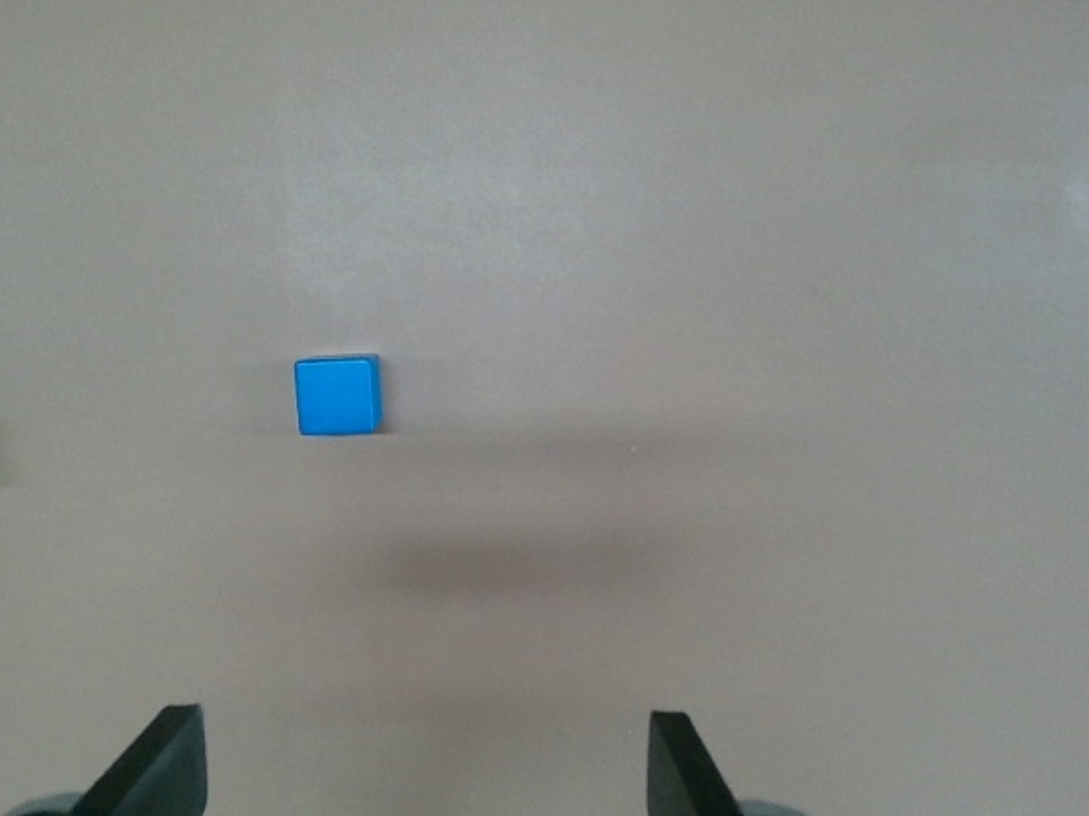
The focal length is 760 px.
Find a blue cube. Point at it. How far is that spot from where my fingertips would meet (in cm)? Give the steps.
Where the fingertips would meet: at (433, 727), depth ≈ 16.4 cm
Blue cube: at (340, 397), depth ≈ 49.3 cm
Ahead = object depth - fingertip depth = 49.3 - 16.4 = 32.9 cm
Right of the fingertips ≈ -8.2 cm
Down from the fingertips ≈ -9.5 cm
Distance = √(ahead² + right² + down²) = √(32.9² + (-8.2)² + (-9.5)²) = 35.2 cm
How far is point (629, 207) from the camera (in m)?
0.517
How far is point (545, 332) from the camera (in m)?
0.533
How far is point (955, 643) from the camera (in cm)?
58.0
